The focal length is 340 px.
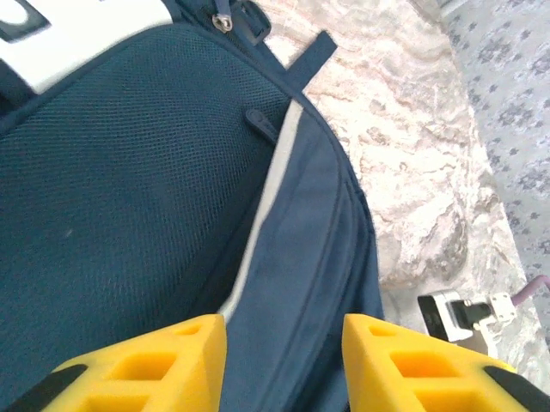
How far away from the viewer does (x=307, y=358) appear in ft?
0.625

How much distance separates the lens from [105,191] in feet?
0.520

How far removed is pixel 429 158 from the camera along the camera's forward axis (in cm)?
44.8

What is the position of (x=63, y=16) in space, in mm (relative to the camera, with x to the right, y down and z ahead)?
(-111, -97, 171)

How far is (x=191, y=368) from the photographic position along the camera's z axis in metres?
0.063

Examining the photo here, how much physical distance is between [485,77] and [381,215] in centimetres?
40.9

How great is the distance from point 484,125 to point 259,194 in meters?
0.578

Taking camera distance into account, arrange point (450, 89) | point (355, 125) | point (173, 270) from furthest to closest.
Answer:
1. point (450, 89)
2. point (355, 125)
3. point (173, 270)

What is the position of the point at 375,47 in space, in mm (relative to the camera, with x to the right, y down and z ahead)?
(123, -203, 428)

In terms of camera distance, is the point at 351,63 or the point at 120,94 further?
the point at 351,63

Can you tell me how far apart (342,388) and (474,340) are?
13.8cm

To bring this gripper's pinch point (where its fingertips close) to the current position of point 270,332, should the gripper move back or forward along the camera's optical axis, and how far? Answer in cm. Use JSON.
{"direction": "forward", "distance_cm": 8.1}

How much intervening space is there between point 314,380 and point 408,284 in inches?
8.39

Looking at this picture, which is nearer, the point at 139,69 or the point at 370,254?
the point at 139,69

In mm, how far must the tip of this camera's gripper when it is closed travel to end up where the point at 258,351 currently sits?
86

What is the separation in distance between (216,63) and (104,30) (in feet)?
0.209

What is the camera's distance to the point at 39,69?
0.158 meters

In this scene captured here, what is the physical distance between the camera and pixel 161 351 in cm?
7.1

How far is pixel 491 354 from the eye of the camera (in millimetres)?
264

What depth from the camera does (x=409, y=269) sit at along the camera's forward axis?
0.381m

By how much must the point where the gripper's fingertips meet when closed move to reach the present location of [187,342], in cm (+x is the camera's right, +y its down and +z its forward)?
(-2.1, -0.6, -2.0)

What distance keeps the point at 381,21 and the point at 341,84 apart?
14.9 centimetres

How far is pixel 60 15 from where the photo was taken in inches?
6.69

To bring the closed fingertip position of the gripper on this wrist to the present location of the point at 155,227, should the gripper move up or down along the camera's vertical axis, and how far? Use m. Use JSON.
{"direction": "up", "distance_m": 0.025}

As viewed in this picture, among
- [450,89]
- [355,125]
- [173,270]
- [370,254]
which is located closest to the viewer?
[173,270]

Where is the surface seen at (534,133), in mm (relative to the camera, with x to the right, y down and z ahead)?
(422, -121, 552)

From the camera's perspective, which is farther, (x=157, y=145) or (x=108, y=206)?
(x=157, y=145)
